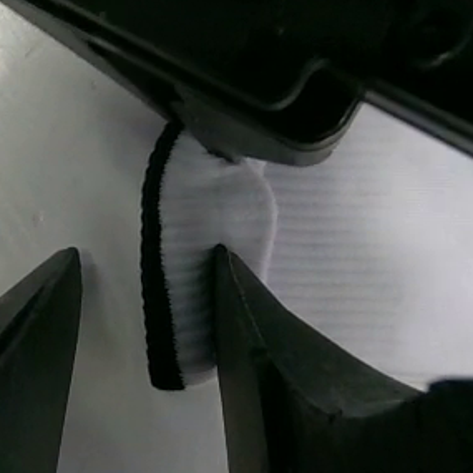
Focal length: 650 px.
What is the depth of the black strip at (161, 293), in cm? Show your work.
Real size ≈ 6.2 cm
Edges: (160, 137), (163, 389)
Apparent size = √((163 − 160)² + (389 − 137)²) = 252 px
Distance = focal length × real size ÷ apparent size = 650 × 6.2 ÷ 252 = 16.0 cm
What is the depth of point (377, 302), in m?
0.17
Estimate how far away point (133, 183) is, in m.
0.17
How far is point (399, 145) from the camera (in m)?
0.18
